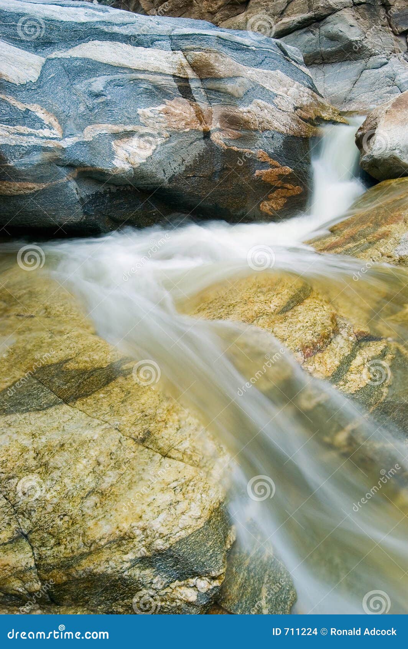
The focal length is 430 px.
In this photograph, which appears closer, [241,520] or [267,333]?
[241,520]

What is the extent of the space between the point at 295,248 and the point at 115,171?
2.87 metres

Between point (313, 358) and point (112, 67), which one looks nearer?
point (313, 358)

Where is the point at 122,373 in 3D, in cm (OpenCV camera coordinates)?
(-78, 47, 407)

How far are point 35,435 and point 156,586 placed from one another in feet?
4.79

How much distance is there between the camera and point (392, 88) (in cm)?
1127

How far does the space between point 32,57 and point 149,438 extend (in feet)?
18.2

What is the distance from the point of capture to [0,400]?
12.1ft

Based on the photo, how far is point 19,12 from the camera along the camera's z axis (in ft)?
19.8

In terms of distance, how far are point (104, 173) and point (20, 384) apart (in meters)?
3.49

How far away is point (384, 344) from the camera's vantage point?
421 centimetres

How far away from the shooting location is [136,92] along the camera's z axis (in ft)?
21.0

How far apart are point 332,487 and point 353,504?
0.20m

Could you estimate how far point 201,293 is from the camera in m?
5.23

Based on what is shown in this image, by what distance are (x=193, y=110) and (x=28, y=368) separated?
4.92 metres

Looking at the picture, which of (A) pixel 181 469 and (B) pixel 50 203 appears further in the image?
(B) pixel 50 203

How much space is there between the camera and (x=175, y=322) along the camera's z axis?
4863 mm

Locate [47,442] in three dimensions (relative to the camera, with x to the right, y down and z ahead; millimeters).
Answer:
(-1228, 927, 3352)

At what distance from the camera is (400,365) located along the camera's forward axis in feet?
13.3

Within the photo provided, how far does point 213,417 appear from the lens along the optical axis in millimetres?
3781

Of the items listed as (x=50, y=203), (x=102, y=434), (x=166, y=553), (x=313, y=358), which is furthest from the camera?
(x=50, y=203)

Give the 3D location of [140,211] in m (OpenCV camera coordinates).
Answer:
(-1.01, -1.79, 6.80)

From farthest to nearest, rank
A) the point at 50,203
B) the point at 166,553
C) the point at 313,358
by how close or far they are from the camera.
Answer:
the point at 50,203, the point at 313,358, the point at 166,553
